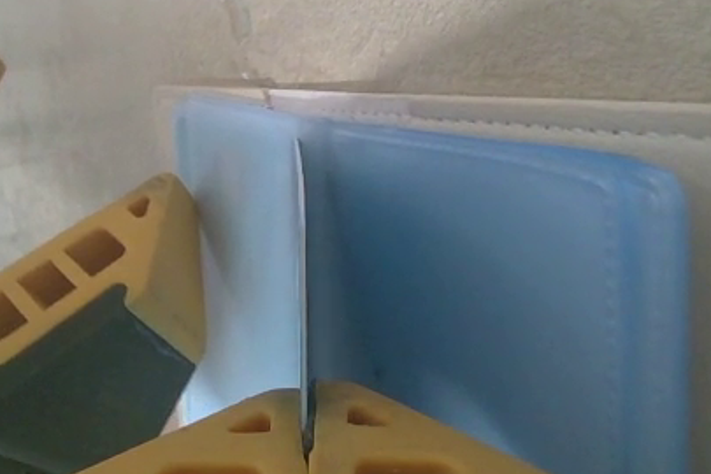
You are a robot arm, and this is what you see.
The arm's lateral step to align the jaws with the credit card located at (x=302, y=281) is 0.2 centimetres left.
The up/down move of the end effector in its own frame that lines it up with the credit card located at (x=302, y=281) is 0.3 centimetres up.
